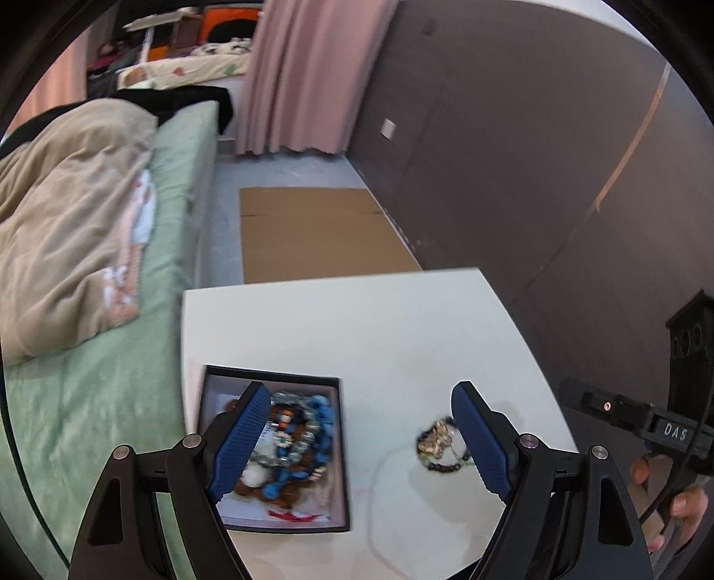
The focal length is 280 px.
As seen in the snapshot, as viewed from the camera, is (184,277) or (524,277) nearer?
(184,277)

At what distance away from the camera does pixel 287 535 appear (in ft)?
0.528

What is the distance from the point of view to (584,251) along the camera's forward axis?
0.499m

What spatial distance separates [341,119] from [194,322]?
153.7cm

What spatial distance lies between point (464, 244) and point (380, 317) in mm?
698

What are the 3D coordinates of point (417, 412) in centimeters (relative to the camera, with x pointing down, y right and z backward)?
(10.4, 6.0, -26.4)

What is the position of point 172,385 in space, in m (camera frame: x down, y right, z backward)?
(0.074, -0.184, -0.217)

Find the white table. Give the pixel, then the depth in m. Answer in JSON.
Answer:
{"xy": [357, 329], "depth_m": 0.306}

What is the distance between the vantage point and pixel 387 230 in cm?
122.1

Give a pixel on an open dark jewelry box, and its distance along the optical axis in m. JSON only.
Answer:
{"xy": [341, 450], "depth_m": 0.172}

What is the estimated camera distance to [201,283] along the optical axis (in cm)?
52.3

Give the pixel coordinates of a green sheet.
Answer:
[111, 402]

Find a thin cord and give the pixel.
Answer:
(370,503)

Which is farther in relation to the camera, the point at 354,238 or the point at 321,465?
the point at 354,238

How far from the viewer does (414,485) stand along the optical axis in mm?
216

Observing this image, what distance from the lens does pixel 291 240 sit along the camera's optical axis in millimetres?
1023

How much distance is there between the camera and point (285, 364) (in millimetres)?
258

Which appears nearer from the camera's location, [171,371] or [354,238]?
[171,371]

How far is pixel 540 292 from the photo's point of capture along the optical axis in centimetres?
64.3

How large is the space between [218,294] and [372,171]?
1.324 meters

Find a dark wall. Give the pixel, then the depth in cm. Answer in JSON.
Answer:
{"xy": [535, 156], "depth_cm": 56.3}

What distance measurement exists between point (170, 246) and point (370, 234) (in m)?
0.940
